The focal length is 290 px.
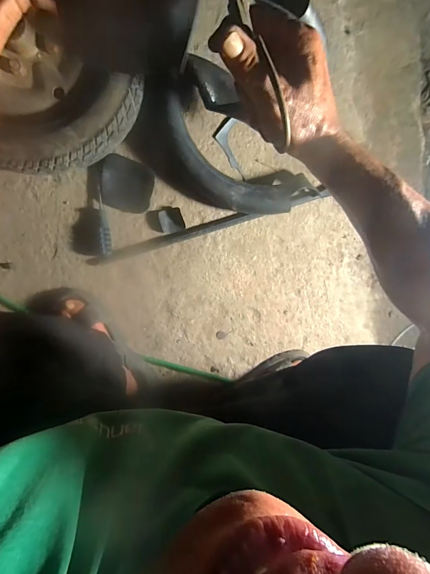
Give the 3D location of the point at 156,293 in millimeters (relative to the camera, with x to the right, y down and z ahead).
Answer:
(-130, 15, 647)

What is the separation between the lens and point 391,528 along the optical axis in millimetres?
187

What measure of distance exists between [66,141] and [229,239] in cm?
35.7

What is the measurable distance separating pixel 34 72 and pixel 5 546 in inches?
26.55

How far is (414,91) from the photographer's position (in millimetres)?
656

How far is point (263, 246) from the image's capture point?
0.657m

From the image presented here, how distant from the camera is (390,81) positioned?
0.633 meters

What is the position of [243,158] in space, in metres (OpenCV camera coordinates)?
(0.062, -0.273, 0.623)

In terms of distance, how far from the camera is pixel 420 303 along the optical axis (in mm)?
298

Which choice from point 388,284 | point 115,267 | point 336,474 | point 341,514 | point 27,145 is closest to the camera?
point 341,514

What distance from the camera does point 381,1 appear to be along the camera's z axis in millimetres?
627

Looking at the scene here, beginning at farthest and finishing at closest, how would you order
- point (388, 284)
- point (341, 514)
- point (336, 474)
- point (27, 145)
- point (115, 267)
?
point (115, 267) > point (27, 145) > point (388, 284) > point (336, 474) > point (341, 514)

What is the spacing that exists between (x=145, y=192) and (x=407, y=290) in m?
0.521

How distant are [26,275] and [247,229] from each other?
0.492m

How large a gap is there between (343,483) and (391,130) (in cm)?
71.5

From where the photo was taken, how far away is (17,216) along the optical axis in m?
0.610

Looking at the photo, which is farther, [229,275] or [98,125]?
[229,275]

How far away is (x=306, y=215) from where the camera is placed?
2.139 ft

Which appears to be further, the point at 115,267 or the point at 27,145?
the point at 115,267

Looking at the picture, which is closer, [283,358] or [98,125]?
[98,125]

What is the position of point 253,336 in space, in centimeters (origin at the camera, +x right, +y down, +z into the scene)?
(9.1, 11.6, 68.8)

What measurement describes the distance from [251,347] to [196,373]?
143 mm

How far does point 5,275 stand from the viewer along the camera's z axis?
0.628 metres
